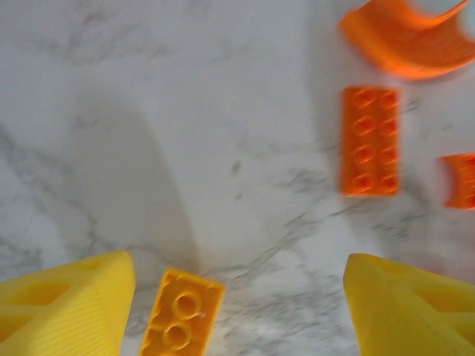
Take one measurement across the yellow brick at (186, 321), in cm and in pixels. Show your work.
Real size ≈ 3.1 cm
Opposite edges: (153, 310), (211, 329)
Apparent size = sqrt((211 - 153)^2 + (329 - 310)^2) = 61 px
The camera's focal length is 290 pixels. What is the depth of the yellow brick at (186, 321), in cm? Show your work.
Distance = focal length * real size / apparent size = 290 * 3.1 / 61 = 14.7 cm
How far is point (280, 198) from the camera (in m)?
0.172
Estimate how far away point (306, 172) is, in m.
0.174
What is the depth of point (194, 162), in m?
0.169
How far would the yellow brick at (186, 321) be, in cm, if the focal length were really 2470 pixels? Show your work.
Distance = focal length * real size / apparent size = 2470 * 3.1 / 61 = 125.5 cm
